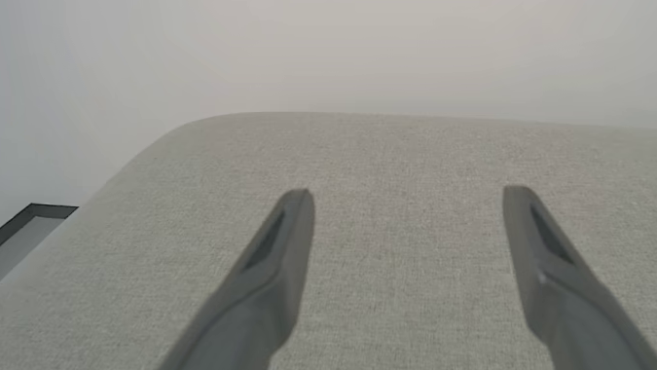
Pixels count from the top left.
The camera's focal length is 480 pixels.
- Now find how far the surface at 427,136 is from the surface at 229,151. Answer in centimetres.
- 19.5 centimeters
- depth from camera for the surface at 193,160
Answer in centimetres.
- 48.5 centimeters
- Give the depth of the surface at 383,1 relative to the camera. Answer in centimetres.
- 67.7 centimeters
